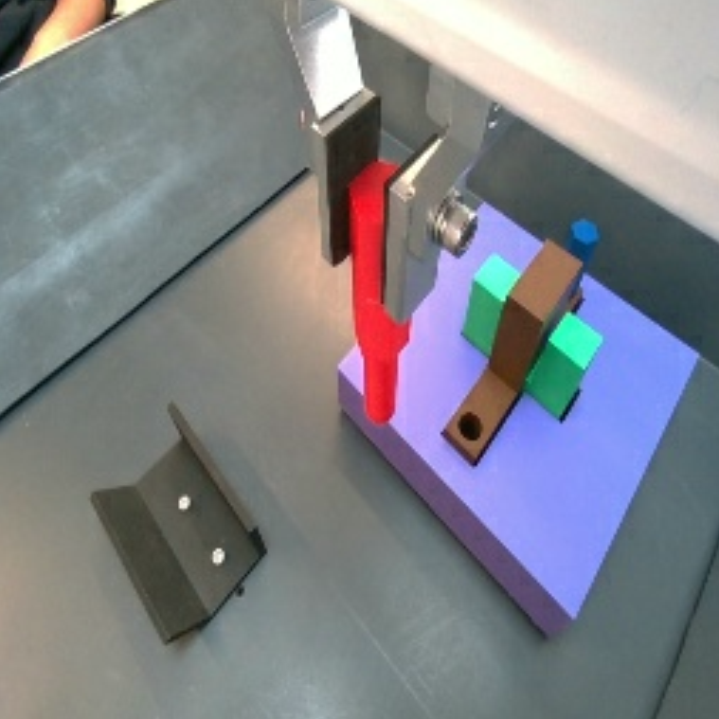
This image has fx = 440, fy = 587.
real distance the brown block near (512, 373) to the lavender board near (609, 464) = 3.6 inches
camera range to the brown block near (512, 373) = 14.2 inches
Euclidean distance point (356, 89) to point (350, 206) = 1.0 inches
